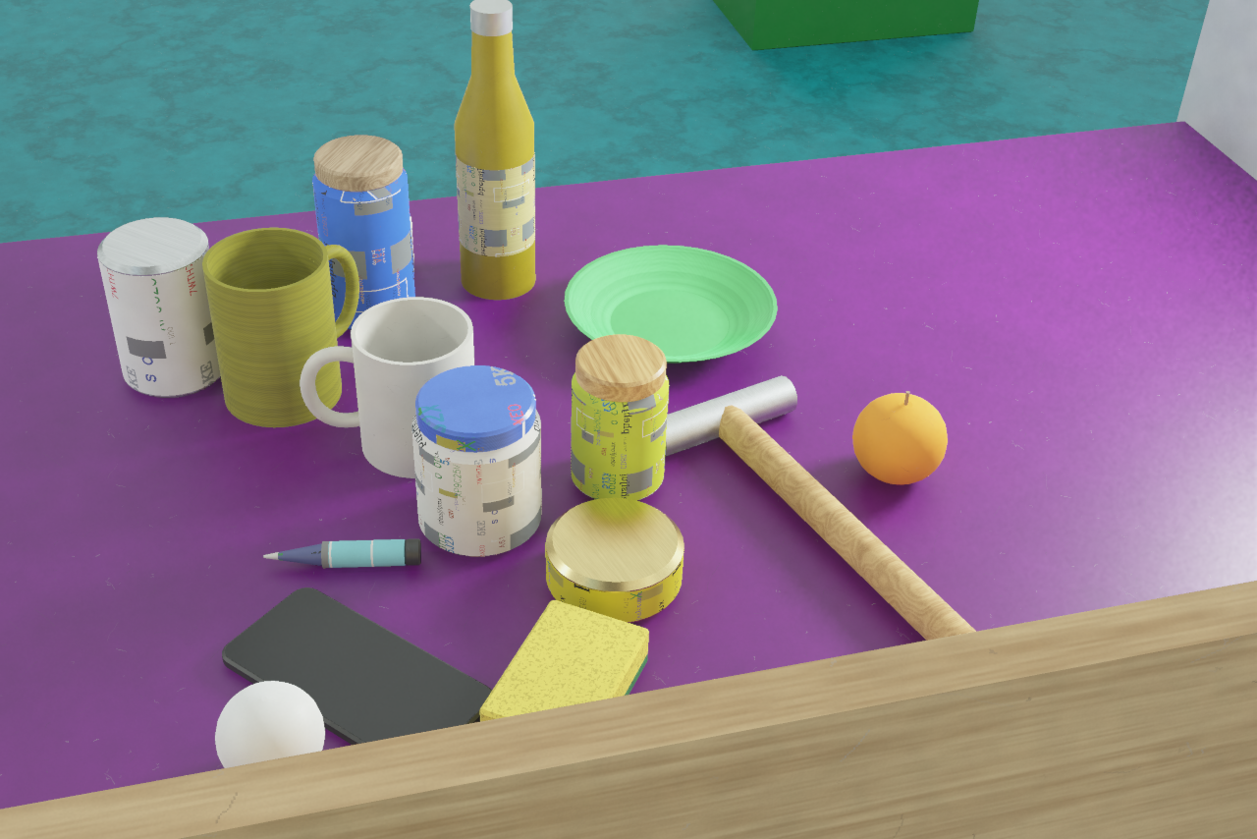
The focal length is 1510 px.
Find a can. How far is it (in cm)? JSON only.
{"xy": [615, 558], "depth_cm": 91.1}
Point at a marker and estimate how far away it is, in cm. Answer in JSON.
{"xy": [355, 553], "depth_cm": 93.9}
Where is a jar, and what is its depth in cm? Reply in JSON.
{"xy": [477, 461], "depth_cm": 90.7}
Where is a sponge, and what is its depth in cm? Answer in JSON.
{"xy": [569, 663], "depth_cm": 85.3}
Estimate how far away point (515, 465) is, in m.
0.919
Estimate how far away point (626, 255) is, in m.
1.214
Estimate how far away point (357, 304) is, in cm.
113.3
